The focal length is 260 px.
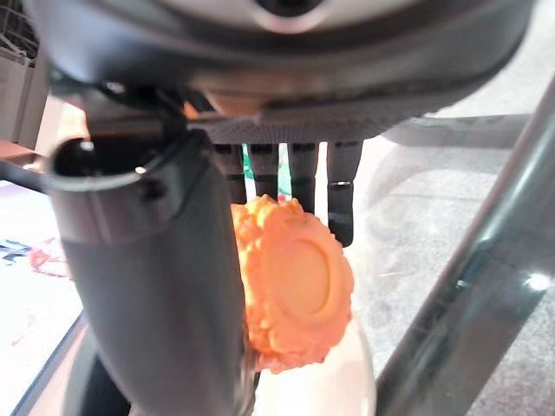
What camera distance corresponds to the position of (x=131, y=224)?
5.2cm

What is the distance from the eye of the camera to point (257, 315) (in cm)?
8.9

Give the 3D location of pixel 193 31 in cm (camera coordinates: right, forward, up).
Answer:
(-1.5, 4.7, 3.3)

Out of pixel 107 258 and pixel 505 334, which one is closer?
pixel 107 258

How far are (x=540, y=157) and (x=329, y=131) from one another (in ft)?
0.59

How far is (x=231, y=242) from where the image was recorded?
72 mm

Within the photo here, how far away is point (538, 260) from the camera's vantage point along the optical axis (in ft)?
0.58

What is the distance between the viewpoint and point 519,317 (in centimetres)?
18.4

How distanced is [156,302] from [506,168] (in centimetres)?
22.8

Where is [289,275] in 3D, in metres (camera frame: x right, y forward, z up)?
(0.005, 0.102, -0.023)

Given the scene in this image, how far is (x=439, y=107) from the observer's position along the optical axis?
63mm

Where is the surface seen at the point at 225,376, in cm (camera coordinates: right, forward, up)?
(-1.5, 8.0, -4.9)

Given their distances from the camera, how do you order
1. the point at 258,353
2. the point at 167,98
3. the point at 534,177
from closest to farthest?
the point at 167,98 → the point at 258,353 → the point at 534,177

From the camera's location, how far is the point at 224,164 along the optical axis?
0.11m

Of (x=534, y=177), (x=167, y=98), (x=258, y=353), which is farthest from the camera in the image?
(x=534, y=177)

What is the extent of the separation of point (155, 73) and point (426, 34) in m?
0.05

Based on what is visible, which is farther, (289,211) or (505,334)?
(505,334)

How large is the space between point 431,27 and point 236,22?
1.41 inches

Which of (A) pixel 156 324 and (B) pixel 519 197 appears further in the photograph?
(B) pixel 519 197

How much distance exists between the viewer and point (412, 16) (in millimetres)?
47

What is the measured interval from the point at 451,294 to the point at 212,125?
204 millimetres

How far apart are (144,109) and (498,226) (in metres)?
0.22

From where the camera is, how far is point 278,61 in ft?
0.16
